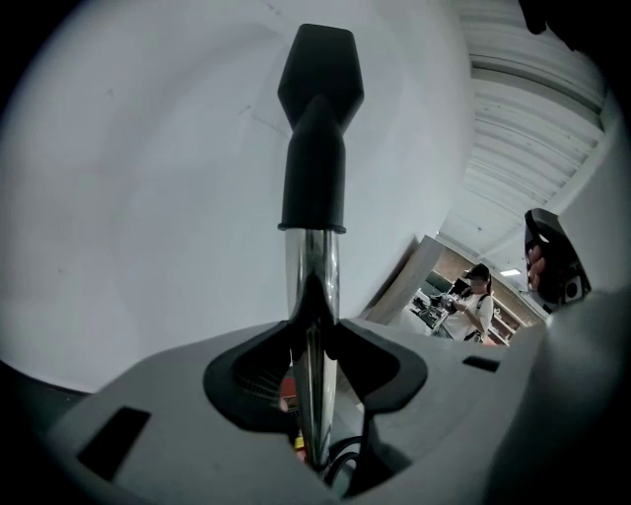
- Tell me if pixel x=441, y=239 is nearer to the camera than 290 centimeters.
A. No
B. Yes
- A
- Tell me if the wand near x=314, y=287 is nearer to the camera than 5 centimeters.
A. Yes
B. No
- B
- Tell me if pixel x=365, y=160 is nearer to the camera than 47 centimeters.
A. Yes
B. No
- A
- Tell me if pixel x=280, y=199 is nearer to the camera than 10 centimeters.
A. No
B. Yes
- A
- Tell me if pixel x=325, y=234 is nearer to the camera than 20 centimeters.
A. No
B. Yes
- B
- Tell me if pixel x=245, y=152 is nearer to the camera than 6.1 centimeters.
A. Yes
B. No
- B
